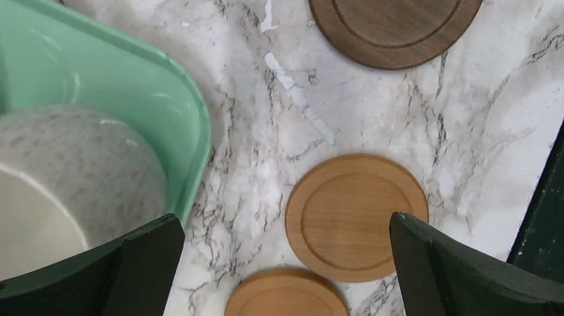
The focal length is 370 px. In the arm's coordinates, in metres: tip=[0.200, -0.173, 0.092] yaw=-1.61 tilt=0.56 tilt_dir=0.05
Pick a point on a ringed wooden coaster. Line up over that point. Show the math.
Ringed wooden coaster: at (342, 204)
Going straight down, the gripper lands at: (297, 165)
Error right in the picture ≈ 0.027 m
Error up in the picture ≈ -0.023 m
Picture right, in the arm's axes = (cos(yaw), sin(yaw)) = (cos(-1.61), sin(-1.61)) = (-0.039, -0.999)
Picture up, in the arm's axes = (-sin(yaw), cos(yaw)) = (0.999, -0.039)
Move = error right × picture right + error up × picture up = 0.027 × (-0.039, -0.999) + (-0.023) × (0.999, -0.039) = (-0.024, -0.026) m
Goal = tip + move = (0.200, -0.173) + (-0.024, -0.026) = (0.176, -0.199) m
Length of the move = √((-0.024)² + (-0.026)²) = 0.035 m
Lined up to begin with (within 0.02 m)? 0.035 ≥ 0.02, so no
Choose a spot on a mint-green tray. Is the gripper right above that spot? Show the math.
Mint-green tray: at (61, 58)
Going straight down, the gripper lands at: (297, 165)
Error right in the picture ≈ -0.131 m
Error up in the picture ≈ 0.064 m
Picture right, in the arm's axes = (cos(yaw), sin(yaw)) = (cos(-1.61), sin(-1.61)) = (-0.039, -0.999)
Picture up, in the arm's axes = (-sin(yaw), cos(yaw)) = (0.999, -0.039)
Move = error right × picture right + error up × picture up = -0.131 × (-0.039, -0.999) + 0.064 × (0.999, -0.039) = (0.069, 0.128) m
Goal = tip + move = (0.200, -0.173) + (0.069, 0.128) = (0.269, -0.045) m
Length of the move = √(0.069² + 0.128²) = 0.145 m
Lined up (within 0.02 m)? 0.145 ≥ 0.02, so no
